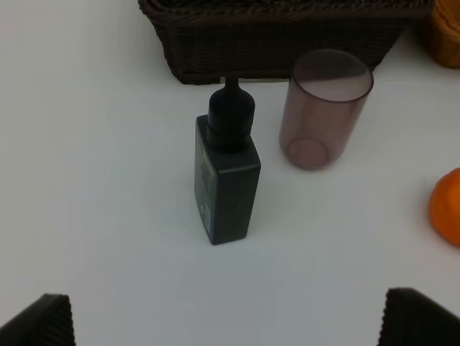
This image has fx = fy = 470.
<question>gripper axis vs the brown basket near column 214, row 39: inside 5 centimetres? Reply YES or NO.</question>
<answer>YES</answer>
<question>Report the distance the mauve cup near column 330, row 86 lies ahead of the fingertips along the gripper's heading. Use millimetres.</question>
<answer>314 millimetres</answer>
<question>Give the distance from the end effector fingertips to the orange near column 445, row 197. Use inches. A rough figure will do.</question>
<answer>13 inches</answer>
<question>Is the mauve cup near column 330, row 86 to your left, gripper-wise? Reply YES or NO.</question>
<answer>NO</answer>
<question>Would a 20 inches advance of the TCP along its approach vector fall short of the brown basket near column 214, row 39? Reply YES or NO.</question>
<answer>NO</answer>
